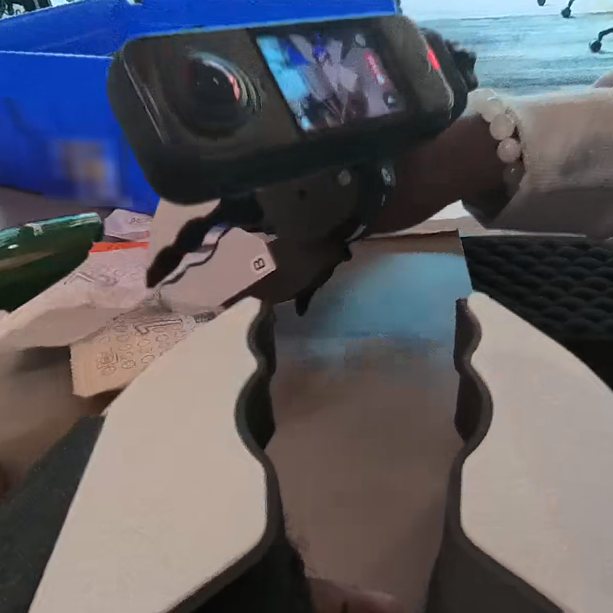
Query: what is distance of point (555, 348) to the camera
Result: Around 10.2 cm.
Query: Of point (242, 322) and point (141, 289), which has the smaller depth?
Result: Point (242, 322) is closer to the camera.
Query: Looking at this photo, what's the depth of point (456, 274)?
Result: Around 32.3 cm.
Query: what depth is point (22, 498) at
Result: I'd estimate 8.2 cm.
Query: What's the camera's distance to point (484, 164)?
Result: Point (484, 164) sits about 25.7 cm away.
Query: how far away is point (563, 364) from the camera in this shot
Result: That's 9.8 cm.
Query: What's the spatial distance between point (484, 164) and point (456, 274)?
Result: Around 8.0 cm.
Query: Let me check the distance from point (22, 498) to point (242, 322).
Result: Somewhere around 5.0 cm.
